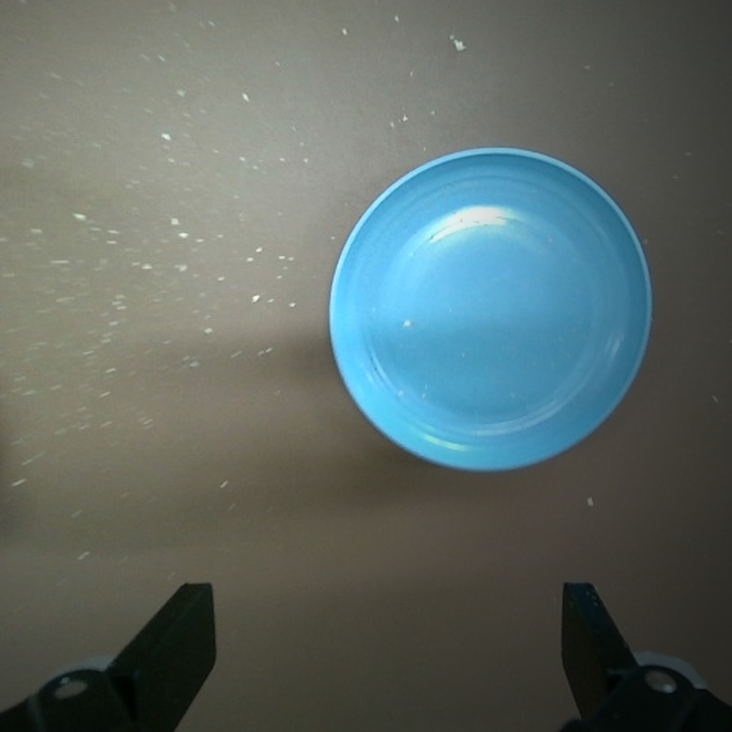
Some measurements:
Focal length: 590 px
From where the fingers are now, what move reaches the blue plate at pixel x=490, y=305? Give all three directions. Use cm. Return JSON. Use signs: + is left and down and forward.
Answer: {"left_cm": -5.0, "down_cm": -8.6, "forward_cm": 22.2}
